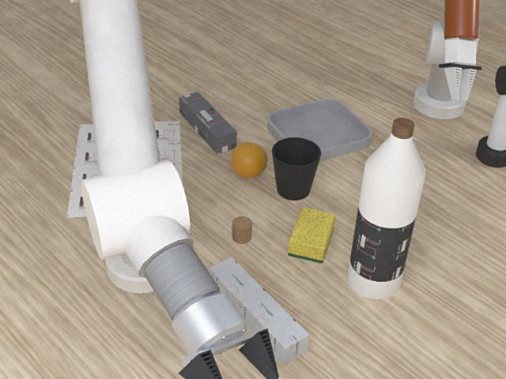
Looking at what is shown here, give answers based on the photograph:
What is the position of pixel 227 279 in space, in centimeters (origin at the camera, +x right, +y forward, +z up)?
(-4.0, 112.9, -14.1)

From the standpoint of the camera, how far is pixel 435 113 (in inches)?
61.36

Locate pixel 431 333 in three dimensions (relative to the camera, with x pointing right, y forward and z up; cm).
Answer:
(27.5, 110.6, -22.2)

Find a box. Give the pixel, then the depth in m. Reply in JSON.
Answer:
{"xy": [208, 122], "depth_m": 1.462}

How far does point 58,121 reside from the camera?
1524 mm

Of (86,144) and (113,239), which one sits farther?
(86,144)

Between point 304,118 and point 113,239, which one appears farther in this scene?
point 304,118

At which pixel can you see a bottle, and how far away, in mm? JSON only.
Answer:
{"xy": [387, 214], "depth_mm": 1045}

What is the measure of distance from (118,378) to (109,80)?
0.445 meters

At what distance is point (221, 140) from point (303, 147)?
0.181 metres

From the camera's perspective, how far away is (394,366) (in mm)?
1056

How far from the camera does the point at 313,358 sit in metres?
1.063

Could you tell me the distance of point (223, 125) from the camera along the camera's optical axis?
1.455 m

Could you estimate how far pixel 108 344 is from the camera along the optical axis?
3.521 ft

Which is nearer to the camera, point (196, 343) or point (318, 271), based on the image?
point (196, 343)

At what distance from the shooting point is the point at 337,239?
49.77 inches

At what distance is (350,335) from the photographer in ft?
3.607

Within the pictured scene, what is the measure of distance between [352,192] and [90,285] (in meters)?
0.518

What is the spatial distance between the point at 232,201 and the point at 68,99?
50.4 cm
